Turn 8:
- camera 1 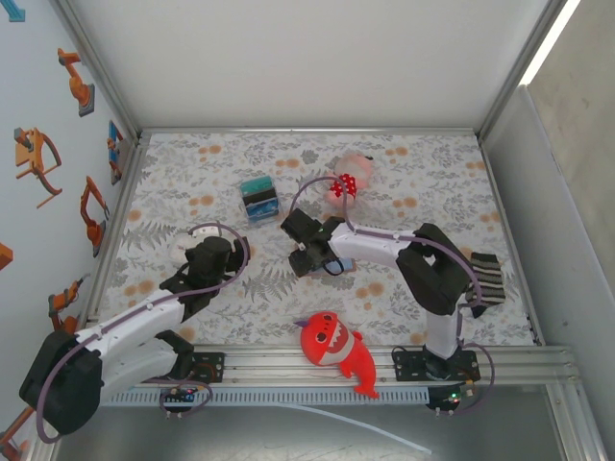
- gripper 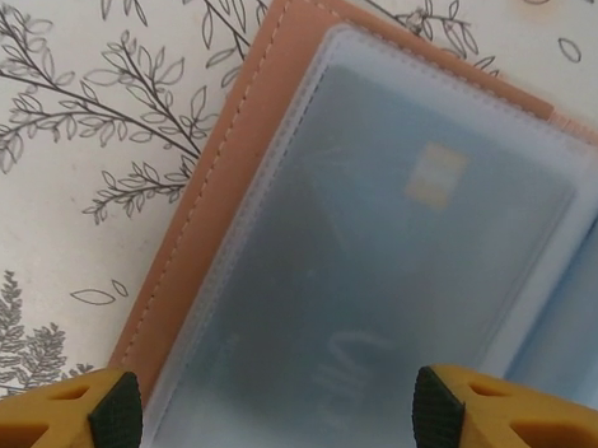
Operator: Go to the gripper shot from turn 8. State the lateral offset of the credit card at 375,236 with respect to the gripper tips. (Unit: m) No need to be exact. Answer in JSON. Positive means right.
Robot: {"right_m": 0.02}
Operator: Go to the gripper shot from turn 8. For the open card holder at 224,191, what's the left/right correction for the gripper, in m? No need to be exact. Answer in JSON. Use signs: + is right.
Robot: {"right_m": -0.01}
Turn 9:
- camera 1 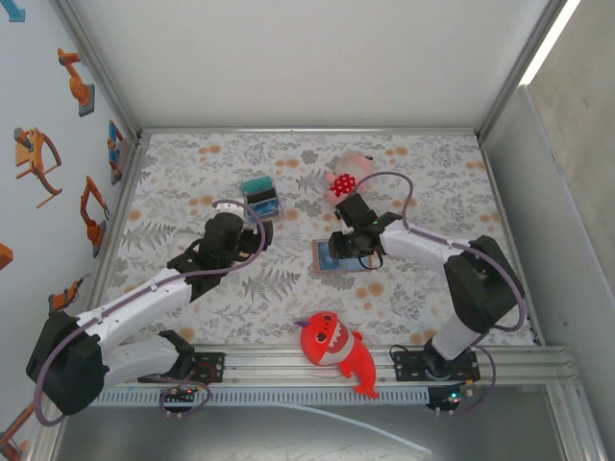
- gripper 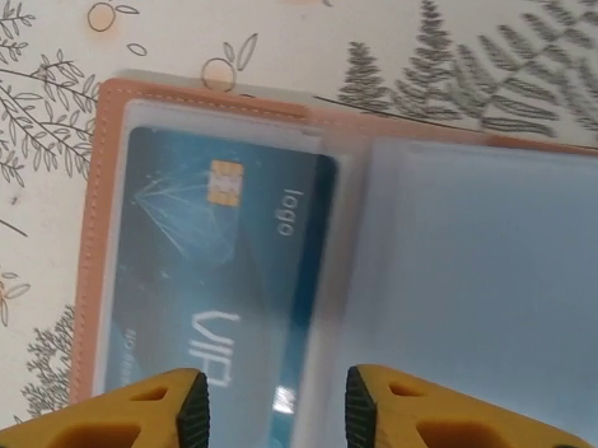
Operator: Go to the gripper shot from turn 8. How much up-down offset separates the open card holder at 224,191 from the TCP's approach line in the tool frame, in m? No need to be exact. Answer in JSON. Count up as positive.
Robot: {"up_m": 0.03}
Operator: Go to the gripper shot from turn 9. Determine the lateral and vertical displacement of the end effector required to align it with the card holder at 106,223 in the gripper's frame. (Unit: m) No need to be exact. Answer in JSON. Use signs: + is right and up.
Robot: {"right_m": -0.05, "up_m": 0.01}
